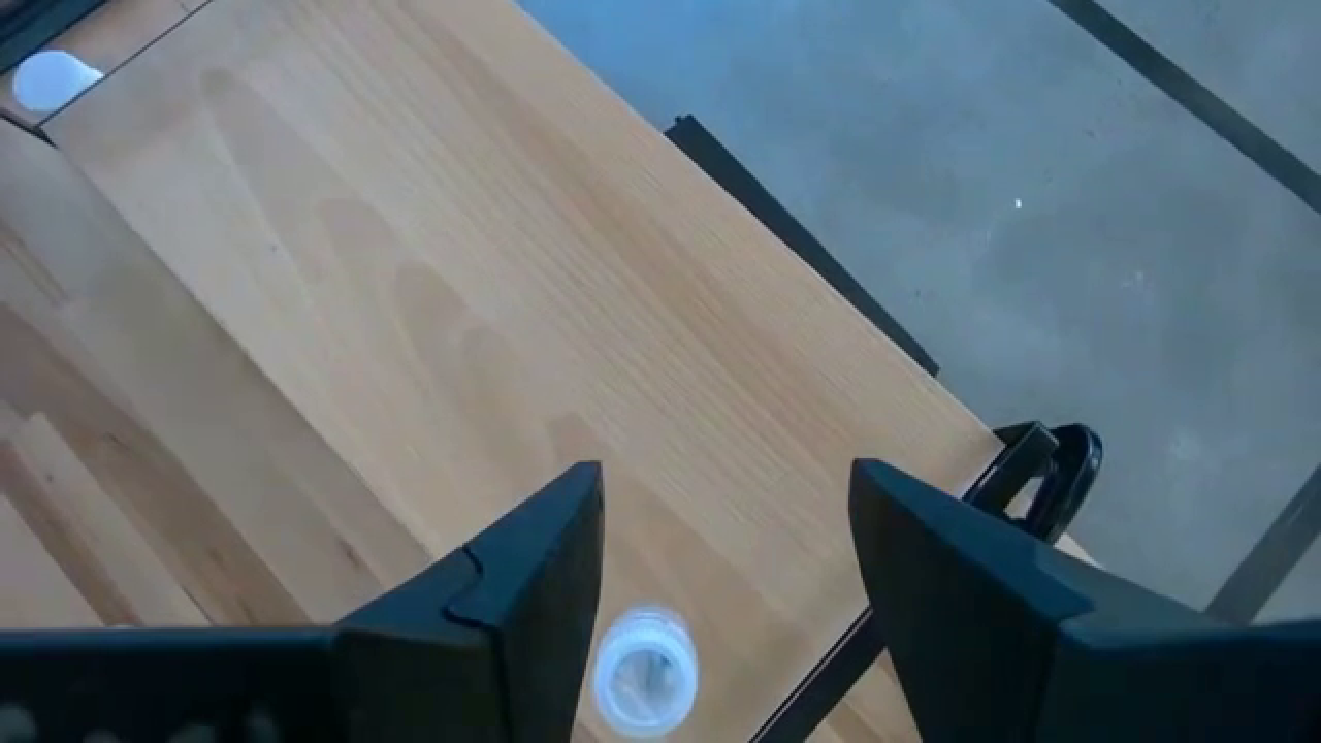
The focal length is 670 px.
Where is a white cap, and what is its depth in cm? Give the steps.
Position in the image: (52, 75)
Endpoints: (35, 54), (69, 101)
Apparent size = √((69 - 35)² + (101 - 54)²) = 58 px
True size ≈ 2.7 cm
Depth = focal length · true size / apparent size = 670 · 2.7 / 58 = 31.2 cm
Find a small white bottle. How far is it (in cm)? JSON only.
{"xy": [645, 673], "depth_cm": 20.1}
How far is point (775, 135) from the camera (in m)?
1.375
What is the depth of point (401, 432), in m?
0.273
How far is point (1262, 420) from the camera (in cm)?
126.2
